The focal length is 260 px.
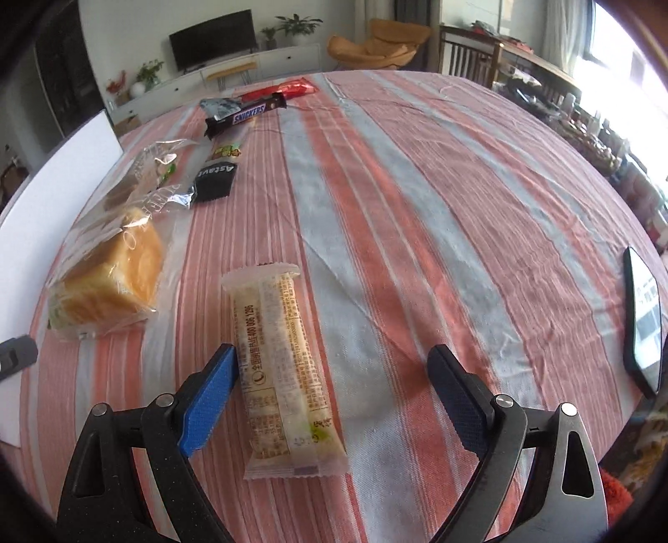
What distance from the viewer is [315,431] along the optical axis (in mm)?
93

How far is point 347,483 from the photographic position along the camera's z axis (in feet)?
0.27

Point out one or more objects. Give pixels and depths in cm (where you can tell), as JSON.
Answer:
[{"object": "phone", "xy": [642, 321]}, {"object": "bread loaf", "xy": [111, 277], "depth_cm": 10.0}, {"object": "black packet", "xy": [215, 181], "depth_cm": 18.2}, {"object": "long pale cake bar", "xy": [281, 363], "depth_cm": 10.7}, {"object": "red wrapper", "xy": [294, 89], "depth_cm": 30.4}]

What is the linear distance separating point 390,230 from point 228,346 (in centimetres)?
11.6

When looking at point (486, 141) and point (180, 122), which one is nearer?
point (486, 141)

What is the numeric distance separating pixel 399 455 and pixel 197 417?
8.2 cm

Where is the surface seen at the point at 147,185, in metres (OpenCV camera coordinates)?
(-0.142, -0.071, 0.154)

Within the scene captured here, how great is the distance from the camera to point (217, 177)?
185 mm

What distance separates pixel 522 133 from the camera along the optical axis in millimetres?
266

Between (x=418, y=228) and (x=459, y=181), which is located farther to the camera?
(x=459, y=181)

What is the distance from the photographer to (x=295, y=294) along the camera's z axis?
0.447 ft

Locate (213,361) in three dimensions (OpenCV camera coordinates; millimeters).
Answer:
(-49, 35, 96)

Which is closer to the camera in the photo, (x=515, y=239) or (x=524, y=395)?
(x=524, y=395)

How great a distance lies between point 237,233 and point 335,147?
0.415ft

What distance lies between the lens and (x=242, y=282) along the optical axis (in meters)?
0.13

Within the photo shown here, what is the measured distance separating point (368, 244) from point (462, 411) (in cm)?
10.7

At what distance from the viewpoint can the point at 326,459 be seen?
8.9 centimetres

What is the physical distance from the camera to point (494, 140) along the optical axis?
9.37 inches
